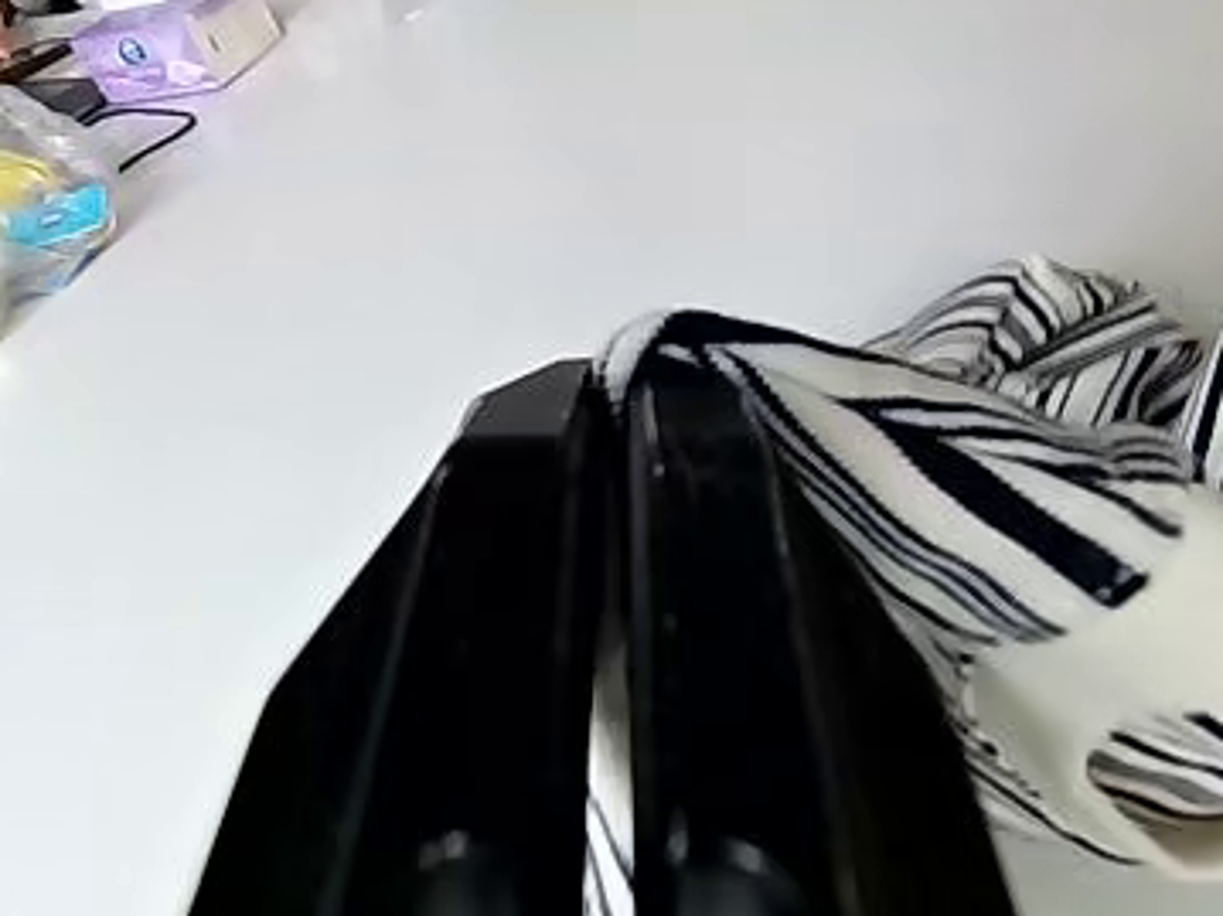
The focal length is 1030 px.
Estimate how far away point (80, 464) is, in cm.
46.0
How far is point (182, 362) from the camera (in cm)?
50.5
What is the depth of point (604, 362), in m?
0.091
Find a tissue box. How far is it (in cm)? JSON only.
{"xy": [185, 45], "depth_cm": 81.5}
